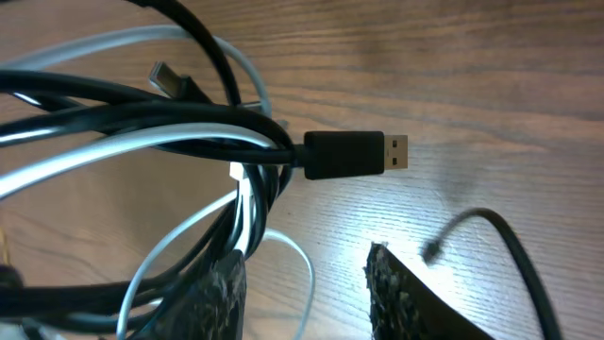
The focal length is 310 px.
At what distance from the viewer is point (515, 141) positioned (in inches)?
7.86

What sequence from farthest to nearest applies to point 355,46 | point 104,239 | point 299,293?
point 104,239 > point 299,293 > point 355,46

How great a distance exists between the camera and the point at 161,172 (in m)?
0.383

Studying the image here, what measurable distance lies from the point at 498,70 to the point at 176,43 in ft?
1.000

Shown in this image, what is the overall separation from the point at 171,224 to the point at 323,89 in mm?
268

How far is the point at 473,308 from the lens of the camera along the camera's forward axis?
232mm

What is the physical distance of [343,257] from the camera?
279 millimetres

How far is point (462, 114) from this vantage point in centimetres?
21.2

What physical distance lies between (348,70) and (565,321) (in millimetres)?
233

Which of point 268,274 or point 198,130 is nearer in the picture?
point 198,130

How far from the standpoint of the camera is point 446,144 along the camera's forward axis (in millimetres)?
220

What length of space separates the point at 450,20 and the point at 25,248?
0.871m

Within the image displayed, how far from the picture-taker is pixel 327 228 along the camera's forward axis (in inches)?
11.09

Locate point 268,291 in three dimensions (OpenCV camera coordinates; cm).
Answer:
(-3.3, 13.4, 33.3)

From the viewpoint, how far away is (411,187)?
0.238 m

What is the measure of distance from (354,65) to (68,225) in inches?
22.52

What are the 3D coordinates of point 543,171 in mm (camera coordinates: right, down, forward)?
(157, 2, 196)

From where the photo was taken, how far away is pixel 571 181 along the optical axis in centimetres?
19.0

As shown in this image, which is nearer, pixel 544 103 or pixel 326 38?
pixel 544 103

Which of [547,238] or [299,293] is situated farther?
[299,293]

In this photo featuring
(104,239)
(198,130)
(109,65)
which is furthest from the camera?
(104,239)

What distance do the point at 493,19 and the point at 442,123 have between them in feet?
0.233

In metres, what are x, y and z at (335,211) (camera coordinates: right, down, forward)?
(0.032, 0.038, 0.274)
